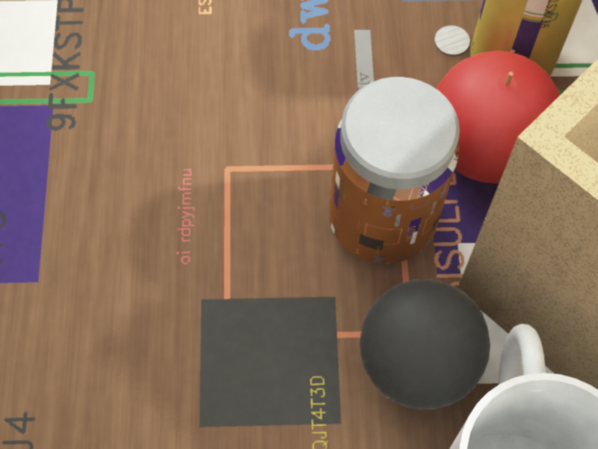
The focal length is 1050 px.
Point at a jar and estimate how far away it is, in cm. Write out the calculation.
Location: (392, 168)
Edges: (333, 152), (448, 187)
Apparent span = sqrt((448 - 333)**2 + (187 - 152)**2) = 120 px
Physical span ~ 6.0 cm
Depth = focal length * physical span / apparent span = 1050 * 6.0 / 120 = 52.5 cm
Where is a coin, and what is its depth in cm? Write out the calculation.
Location: (452, 40)
Edges: (434, 40), (469, 40)
Apparent span = 469 - 434 = 35 px
Physical span ~ 2.2 cm
Depth = focal length * physical span / apparent span = 1050 * 2.2 / 35 = 66.0 cm
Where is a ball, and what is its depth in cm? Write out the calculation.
Location: (424, 344)
Edges: (378, 298), (471, 391)
Apparent span = sqrt((471 - 378)**2 + (391 - 298)**2) = 132 px
Physical span ~ 6.5 cm
Depth = focal length * physical span / apparent span = 1050 * 6.5 / 132 = 51.7 cm
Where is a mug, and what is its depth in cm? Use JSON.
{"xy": [531, 405], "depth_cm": 49.9}
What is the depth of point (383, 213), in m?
0.532
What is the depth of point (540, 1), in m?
0.561
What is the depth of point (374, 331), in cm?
52.2
